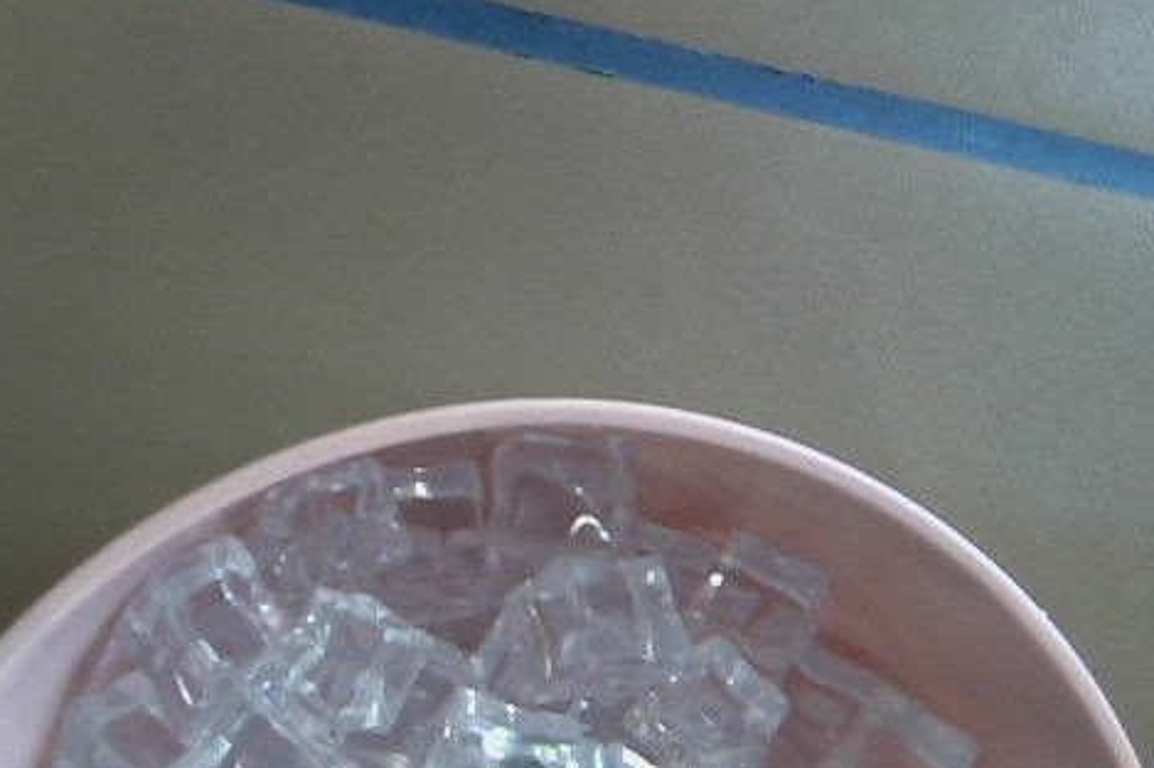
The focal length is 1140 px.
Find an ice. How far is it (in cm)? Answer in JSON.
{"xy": [704, 724], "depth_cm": 20.4}
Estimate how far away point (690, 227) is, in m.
0.258
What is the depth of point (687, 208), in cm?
25.8
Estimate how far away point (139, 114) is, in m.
0.244
